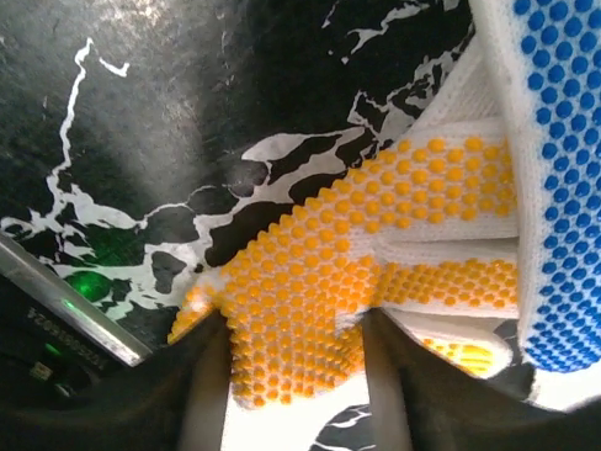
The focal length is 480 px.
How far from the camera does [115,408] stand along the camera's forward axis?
67 millimetres

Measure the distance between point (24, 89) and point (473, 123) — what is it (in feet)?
0.333

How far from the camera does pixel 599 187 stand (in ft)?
0.321

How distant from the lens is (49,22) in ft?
0.340

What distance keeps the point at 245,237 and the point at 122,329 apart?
0.204 feet

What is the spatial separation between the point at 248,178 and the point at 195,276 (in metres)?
0.040

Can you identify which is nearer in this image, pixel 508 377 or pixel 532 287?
pixel 532 287

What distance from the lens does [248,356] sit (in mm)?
126

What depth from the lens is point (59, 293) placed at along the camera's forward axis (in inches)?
6.05

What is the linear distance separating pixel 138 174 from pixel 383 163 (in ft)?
0.207

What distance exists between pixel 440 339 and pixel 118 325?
0.105 metres

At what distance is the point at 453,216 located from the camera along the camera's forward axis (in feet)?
0.360

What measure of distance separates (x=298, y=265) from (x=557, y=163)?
5.9 cm

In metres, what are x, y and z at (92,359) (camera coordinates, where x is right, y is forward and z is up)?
(-0.073, 0.166, -0.047)

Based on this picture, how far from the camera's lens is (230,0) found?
3.95 inches

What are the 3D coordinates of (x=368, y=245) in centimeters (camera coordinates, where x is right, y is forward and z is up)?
(1.6, 11.5, -0.5)

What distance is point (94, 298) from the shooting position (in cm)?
15.5

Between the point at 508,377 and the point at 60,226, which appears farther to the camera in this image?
the point at 508,377

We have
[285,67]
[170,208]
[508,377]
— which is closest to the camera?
[285,67]

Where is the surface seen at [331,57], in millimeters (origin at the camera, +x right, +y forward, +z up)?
(7, 106, 36)

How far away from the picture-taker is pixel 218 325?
0.391 ft

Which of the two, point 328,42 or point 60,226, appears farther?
point 60,226

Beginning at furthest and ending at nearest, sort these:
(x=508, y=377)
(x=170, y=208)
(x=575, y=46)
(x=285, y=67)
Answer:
1. (x=508, y=377)
2. (x=170, y=208)
3. (x=285, y=67)
4. (x=575, y=46)
